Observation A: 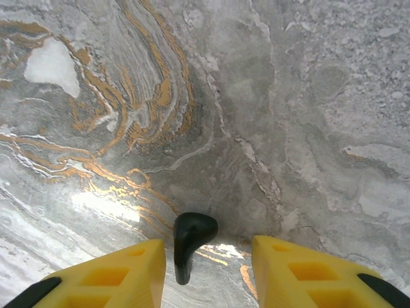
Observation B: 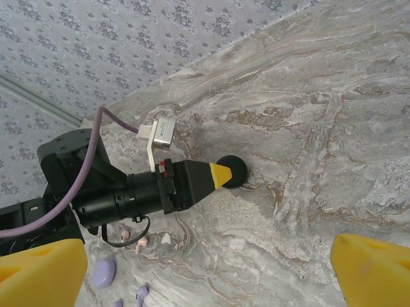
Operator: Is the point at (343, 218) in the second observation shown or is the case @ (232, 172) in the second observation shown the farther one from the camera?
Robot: case @ (232, 172) in the second observation shown
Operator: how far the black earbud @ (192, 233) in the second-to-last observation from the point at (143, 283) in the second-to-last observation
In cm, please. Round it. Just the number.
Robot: 3
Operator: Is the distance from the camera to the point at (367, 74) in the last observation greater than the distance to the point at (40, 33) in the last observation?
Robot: No
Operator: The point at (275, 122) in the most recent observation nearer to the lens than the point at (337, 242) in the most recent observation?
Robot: No
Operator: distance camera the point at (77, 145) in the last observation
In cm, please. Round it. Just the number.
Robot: 27
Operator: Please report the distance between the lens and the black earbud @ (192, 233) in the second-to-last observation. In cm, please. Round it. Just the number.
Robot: 9
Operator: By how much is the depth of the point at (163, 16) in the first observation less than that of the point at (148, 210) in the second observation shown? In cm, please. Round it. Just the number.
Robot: 23
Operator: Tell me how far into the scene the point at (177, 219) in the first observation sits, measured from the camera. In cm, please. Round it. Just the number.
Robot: 10
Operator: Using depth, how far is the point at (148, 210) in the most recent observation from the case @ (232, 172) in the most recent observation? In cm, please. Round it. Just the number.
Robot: 13
